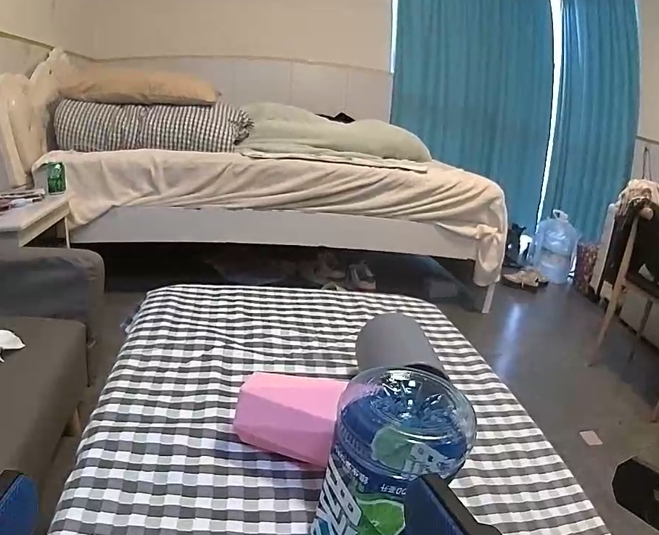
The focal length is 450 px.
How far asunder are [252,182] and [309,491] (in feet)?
4.919

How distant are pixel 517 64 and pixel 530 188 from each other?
3.513ft

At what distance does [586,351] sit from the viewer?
6.114 ft

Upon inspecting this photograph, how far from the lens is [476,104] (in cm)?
335.1

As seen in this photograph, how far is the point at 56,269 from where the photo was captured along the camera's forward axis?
84.3 centimetres

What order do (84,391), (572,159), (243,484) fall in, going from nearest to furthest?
(243,484), (84,391), (572,159)

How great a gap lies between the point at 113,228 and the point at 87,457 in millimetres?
1489

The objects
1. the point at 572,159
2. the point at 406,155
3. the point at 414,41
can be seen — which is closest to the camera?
the point at 406,155

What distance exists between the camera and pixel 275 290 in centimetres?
60.7

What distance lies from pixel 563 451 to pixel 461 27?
3190mm

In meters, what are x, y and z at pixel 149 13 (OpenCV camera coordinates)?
(-1.104, -1.858, 2.610)

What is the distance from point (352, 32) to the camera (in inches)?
117.88

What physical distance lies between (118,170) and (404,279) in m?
1.368

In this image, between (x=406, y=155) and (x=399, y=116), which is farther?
(x=399, y=116)

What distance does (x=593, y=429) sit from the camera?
126.9 cm

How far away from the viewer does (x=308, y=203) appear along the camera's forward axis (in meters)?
1.721

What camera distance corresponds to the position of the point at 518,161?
140.47 inches

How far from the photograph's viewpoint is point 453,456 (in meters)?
0.184

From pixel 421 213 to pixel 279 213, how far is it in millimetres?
579

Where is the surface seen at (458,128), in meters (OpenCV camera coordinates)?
(1.067, -1.124, 3.380)

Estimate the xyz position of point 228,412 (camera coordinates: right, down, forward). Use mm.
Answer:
(-79, 115, 337)

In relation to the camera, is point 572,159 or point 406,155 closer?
point 406,155

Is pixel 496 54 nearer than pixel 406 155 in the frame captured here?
No
